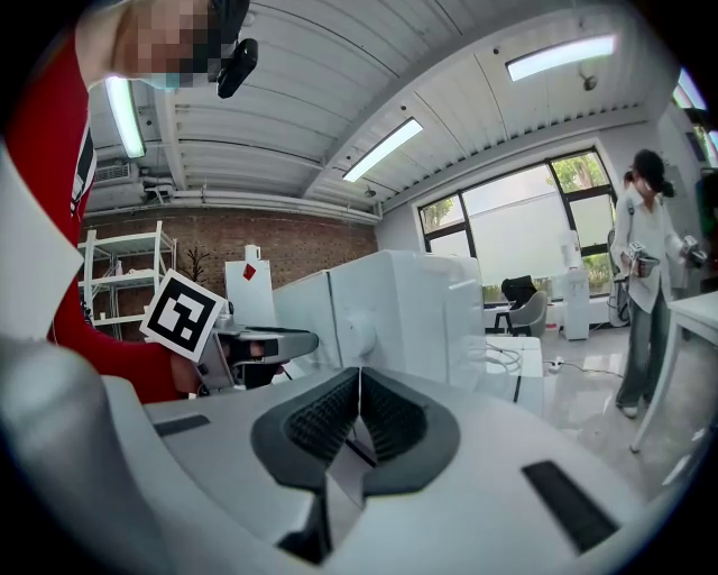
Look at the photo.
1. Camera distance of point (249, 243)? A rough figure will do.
About 7 ft
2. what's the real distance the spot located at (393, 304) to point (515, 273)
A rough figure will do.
About 10 ft
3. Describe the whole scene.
This is a wide fisheye view of a bright indoor room with a white ceiling, long lights, a brick wall and large windows. A person in a red top is close by on the left with a gripper device, and another person in a white shirt stands on the right. Large white glossy furniture or equipment fills the middle, with the camera's own dark-tipped gripper in front.
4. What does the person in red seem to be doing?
They seem to be holding and operating a hand-held gripper device.
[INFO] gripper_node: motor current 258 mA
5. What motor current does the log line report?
The log line reports a motor current of 258 mA.
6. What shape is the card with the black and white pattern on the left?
It is square.
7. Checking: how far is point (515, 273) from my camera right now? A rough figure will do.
About 7 ft
